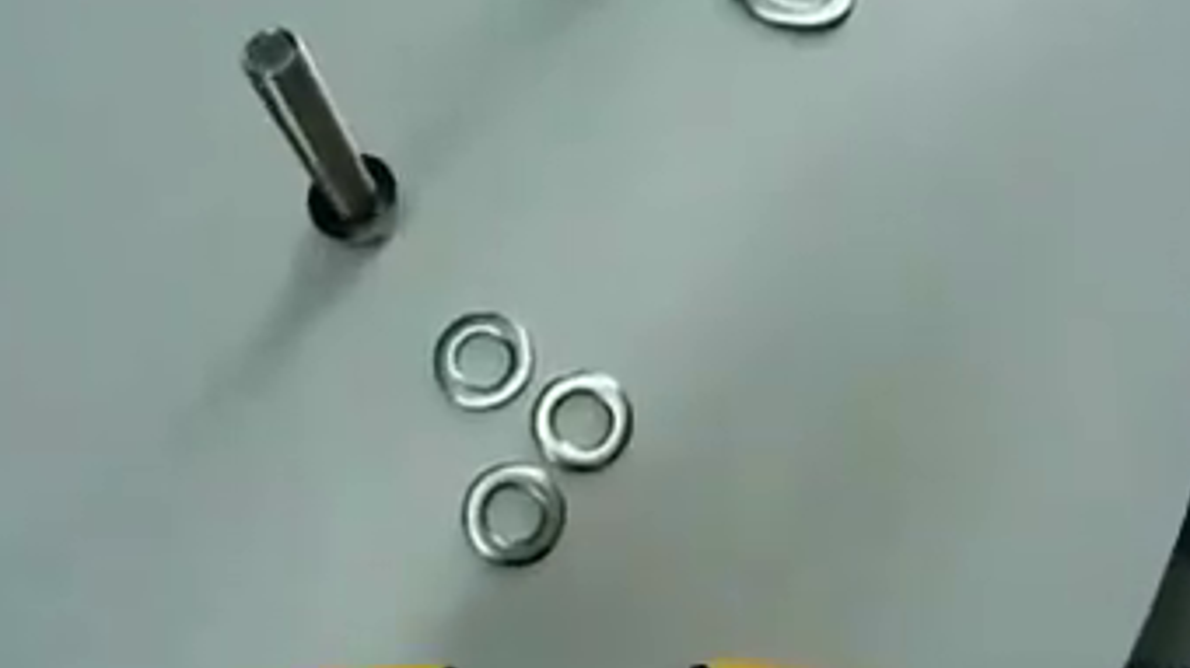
Q: Does the small washer at <558, 449> stretch wider than 3 centimetres?
A: No
Q: What's the distance from my viewpoint to the small washer at <558, 449> in cm? A rough figure will do. Just the number.
A: 14
